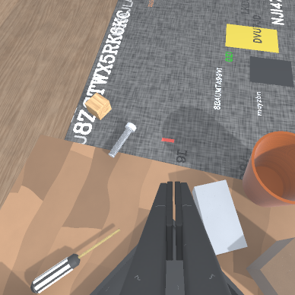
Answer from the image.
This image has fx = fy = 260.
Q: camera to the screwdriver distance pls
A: Estimated at 289mm.
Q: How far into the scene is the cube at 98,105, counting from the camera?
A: Somewhere near 387mm.
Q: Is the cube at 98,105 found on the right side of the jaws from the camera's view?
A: no
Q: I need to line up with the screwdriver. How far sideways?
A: 124mm to the left to line up with the screwdriver.
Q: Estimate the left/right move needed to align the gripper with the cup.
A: Close to 151mm to the right.
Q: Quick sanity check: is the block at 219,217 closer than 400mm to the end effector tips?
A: yes
